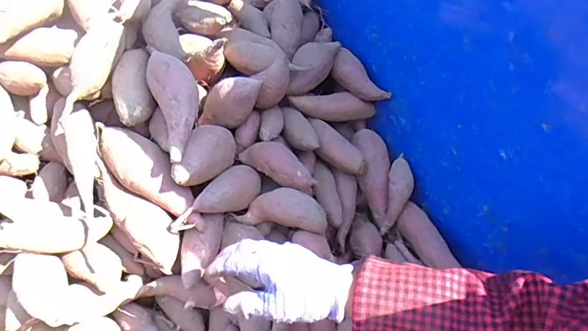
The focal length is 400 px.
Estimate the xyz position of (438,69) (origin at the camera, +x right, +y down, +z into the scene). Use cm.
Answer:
(20.5, -13.6, 56.1)

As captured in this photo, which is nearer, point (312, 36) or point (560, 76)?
point (560, 76)

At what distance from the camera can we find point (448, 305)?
347 millimetres

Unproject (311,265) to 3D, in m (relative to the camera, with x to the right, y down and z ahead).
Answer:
(0.018, 0.101, 0.399)

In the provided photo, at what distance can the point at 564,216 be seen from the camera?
437 mm

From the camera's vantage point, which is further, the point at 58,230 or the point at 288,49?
the point at 288,49

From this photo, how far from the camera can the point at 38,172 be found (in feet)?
2.04

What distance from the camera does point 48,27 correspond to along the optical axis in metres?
0.66

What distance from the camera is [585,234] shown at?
0.42 metres

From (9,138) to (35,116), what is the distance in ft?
0.17

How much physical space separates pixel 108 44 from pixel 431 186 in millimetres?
557

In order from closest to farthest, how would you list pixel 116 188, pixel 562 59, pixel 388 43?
pixel 562 59
pixel 116 188
pixel 388 43

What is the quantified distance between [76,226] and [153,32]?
32.3 centimetres

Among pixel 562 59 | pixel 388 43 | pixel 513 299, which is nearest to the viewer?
pixel 513 299

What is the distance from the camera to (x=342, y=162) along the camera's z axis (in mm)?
655

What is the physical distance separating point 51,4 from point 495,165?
0.74 m

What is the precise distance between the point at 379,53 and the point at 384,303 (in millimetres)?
461

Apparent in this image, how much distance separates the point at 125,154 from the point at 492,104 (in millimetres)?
496

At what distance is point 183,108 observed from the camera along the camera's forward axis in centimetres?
54.3

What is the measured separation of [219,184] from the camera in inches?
22.46

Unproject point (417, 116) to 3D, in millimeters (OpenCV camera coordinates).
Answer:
(197, -78, 631)

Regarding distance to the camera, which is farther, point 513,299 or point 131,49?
point 131,49

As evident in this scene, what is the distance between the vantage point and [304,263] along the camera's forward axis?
0.40 m
